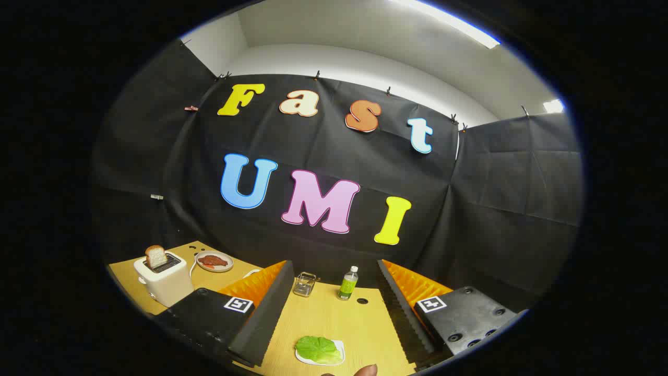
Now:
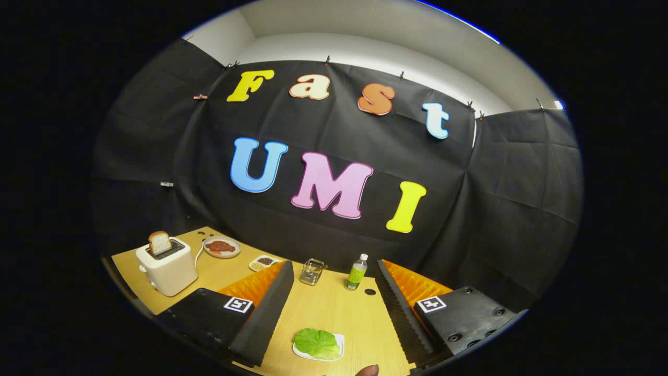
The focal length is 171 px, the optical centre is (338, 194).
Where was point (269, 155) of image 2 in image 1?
[259, 172]
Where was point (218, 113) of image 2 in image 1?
[209, 127]
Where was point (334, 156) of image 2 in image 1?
[322, 173]
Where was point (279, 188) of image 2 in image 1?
[269, 204]
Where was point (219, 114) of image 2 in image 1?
[210, 127]
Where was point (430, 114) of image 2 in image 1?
[415, 129]
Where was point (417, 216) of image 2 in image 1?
[403, 229]
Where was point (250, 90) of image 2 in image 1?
[241, 104]
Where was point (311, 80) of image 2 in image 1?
[300, 96]
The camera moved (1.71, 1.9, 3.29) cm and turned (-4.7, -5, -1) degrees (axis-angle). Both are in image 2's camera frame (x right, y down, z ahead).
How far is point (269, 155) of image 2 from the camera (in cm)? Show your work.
In image 1: (259, 172)
Lens distortion: too large to triangulate
Depth by eye: about 81.2 cm
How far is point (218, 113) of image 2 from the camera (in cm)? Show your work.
In image 1: (209, 127)
Lens distortion: too large to triangulate
Depth by eye: about 78.8 cm
